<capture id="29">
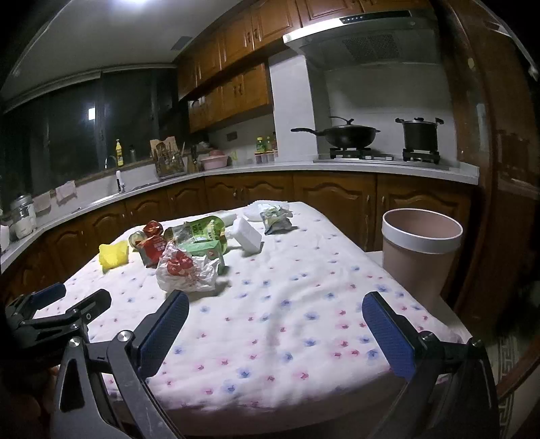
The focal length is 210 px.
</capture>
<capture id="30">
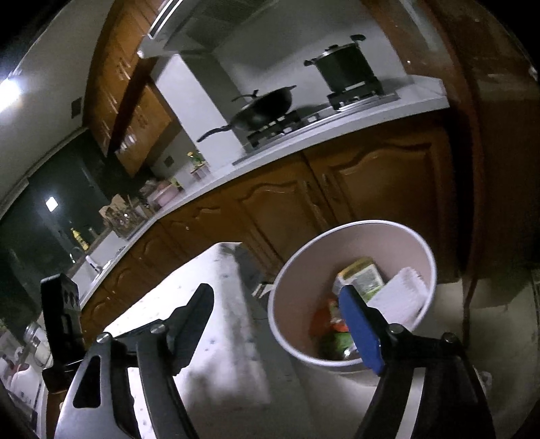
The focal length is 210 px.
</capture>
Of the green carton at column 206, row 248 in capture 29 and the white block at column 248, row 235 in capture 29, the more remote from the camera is the white block.
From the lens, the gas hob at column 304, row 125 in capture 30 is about 670 mm away.
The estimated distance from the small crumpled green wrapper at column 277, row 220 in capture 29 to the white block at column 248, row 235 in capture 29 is 103 mm.
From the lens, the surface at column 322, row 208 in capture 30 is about 729 mm away.
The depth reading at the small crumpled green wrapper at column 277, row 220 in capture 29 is 468 mm.
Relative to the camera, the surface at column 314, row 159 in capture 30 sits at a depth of 616 mm.
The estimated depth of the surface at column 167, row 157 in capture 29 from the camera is 1704 mm.
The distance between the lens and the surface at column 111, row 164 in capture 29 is 1438 mm.
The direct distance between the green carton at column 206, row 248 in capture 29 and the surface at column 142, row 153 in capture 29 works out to 2072 mm.
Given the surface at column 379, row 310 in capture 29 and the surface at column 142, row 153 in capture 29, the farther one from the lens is the surface at column 142, row 153 in capture 29.
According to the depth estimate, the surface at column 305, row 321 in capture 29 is 213 mm from the camera.
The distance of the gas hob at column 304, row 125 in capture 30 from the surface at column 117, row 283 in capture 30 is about 1586 mm.
